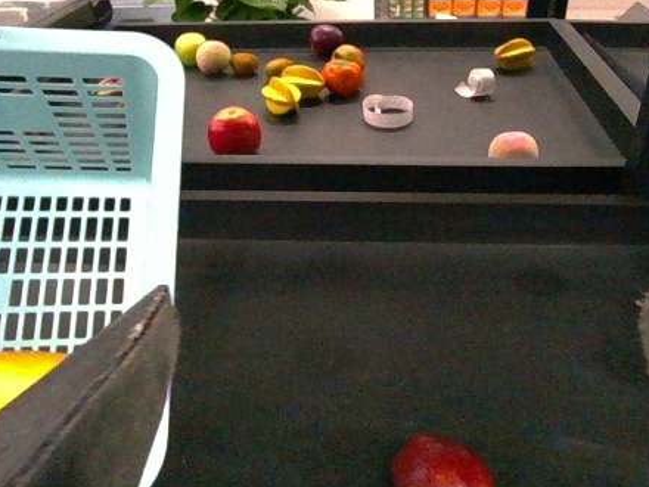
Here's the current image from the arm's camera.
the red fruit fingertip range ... 44cm.
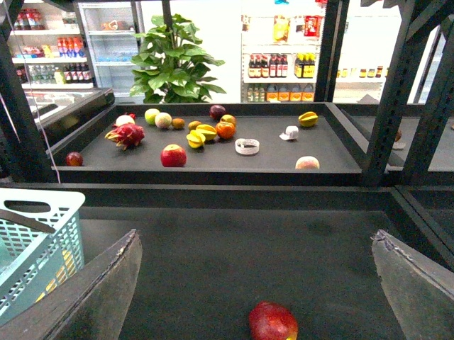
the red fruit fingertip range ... 44cm.
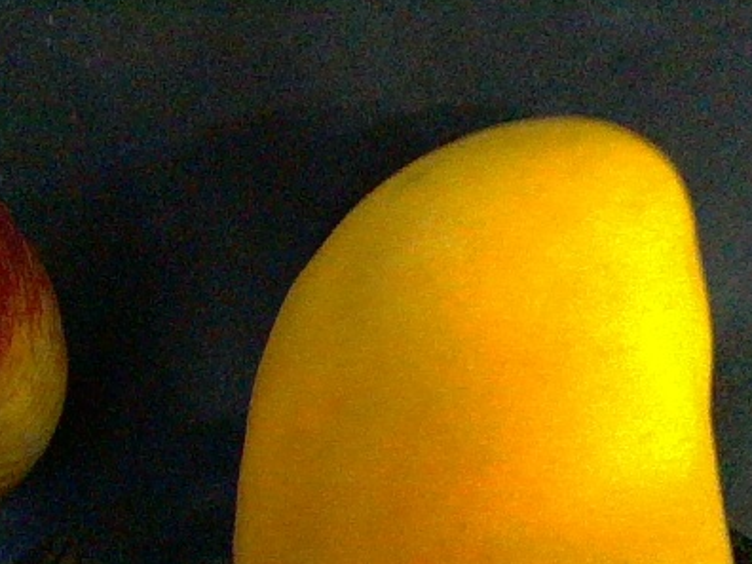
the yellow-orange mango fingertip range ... 3cm.
